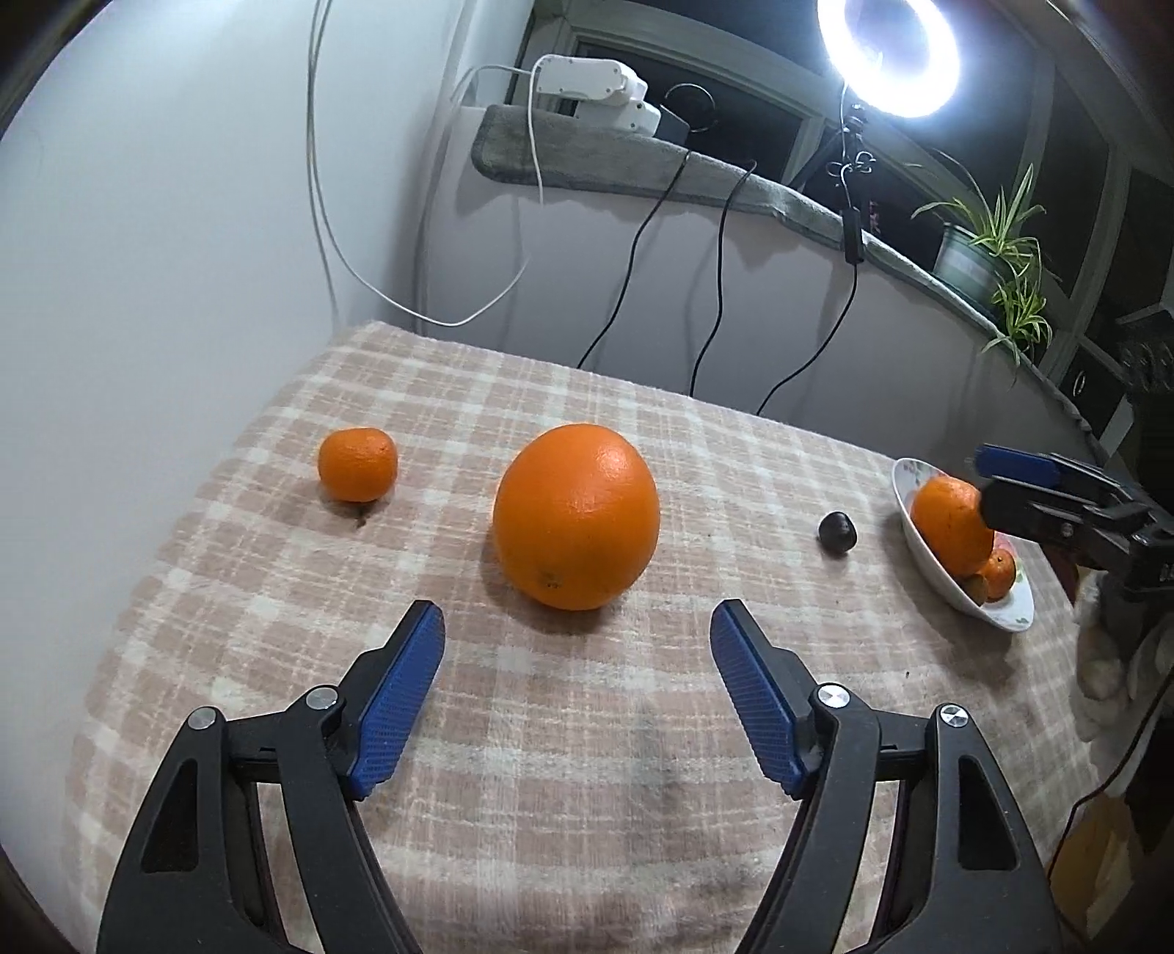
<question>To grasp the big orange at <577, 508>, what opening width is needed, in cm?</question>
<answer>6.1 centimetres wide.</answer>
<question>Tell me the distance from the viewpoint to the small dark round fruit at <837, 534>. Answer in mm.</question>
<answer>Estimated at 238 millimetres.</answer>
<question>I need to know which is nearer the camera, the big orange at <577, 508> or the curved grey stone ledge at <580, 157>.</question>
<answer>The big orange is closer to the camera.</answer>
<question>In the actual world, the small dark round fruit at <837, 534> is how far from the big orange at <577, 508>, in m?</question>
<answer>I get 0.182 metres.</answer>
